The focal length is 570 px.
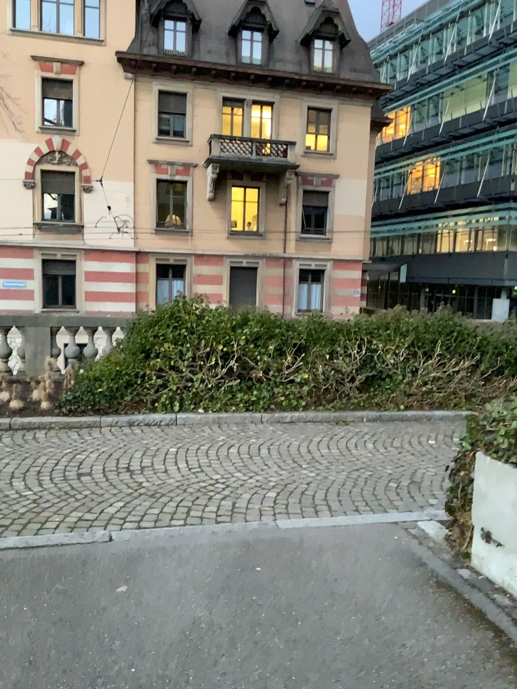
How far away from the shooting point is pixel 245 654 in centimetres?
232

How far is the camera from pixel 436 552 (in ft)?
11.0

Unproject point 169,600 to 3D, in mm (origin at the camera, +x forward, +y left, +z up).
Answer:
(2801, 432, -1295)

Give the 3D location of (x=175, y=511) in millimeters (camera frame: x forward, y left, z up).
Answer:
(4078, 590, -1249)

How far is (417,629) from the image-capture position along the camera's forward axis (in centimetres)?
266

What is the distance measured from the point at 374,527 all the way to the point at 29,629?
2140 millimetres

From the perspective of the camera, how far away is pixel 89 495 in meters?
4.33

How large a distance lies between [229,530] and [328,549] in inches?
26.0

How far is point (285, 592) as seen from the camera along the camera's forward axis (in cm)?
293

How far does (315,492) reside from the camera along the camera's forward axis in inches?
180

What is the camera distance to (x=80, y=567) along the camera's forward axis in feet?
10.1

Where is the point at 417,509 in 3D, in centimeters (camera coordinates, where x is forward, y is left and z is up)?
(440, -123, -133)

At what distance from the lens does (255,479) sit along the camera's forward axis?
4684 millimetres

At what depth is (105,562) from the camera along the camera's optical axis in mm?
3154
